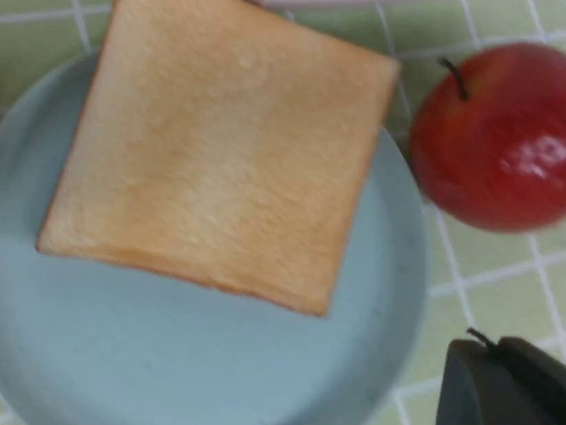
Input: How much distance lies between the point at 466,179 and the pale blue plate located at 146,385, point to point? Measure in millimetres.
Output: My estimate is 156 mm.
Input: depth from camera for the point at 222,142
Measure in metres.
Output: 0.231 m from the camera.
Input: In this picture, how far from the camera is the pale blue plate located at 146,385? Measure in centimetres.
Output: The pale blue plate located at 146,385 sits about 24.4 cm away.
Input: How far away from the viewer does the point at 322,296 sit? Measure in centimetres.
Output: 24.5 cm from the camera.
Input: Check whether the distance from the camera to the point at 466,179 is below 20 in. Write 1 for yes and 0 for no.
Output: 1
